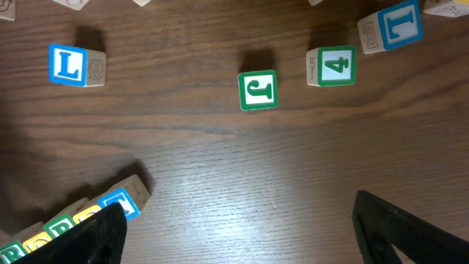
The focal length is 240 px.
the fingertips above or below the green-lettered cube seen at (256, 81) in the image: Below.
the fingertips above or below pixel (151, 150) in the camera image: Below.
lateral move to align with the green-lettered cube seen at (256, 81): Right by 0.019 m.
